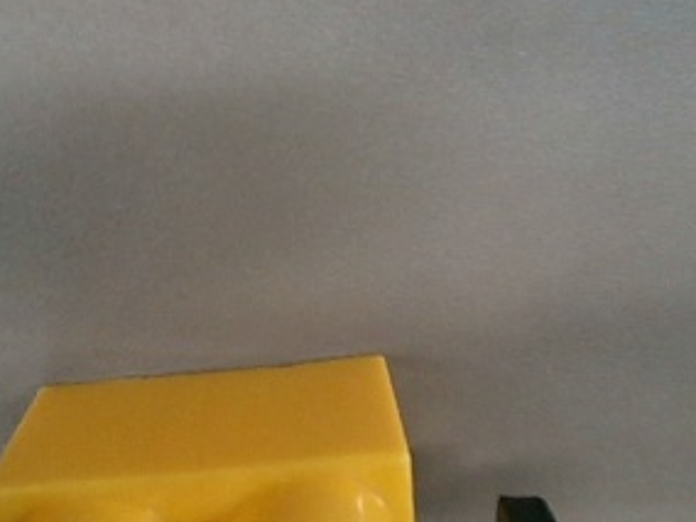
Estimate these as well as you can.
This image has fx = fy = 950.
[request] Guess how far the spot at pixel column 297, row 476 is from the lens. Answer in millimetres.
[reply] 142
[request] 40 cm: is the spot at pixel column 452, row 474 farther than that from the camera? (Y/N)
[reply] N.
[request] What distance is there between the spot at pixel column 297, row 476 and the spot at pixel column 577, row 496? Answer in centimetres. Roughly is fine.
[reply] 7
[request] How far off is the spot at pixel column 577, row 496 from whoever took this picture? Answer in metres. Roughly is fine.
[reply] 0.18
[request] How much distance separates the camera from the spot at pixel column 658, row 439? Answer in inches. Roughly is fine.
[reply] 7
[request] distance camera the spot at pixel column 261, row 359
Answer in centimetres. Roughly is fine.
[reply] 17
